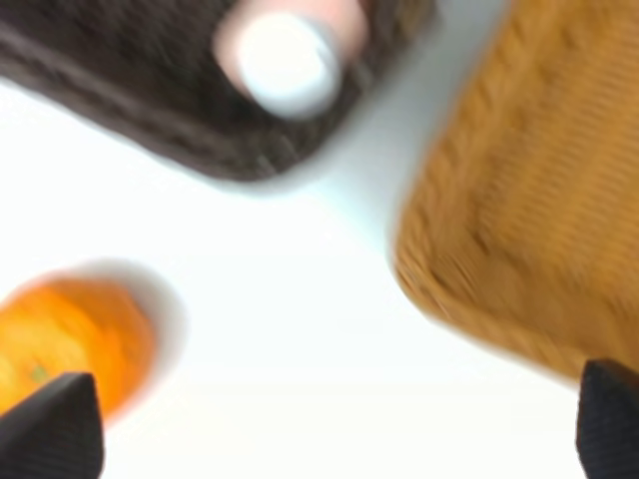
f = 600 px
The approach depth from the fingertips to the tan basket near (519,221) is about 0.16 metres.
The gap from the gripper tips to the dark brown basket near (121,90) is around 0.13 metres.
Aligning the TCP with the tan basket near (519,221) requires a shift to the right.
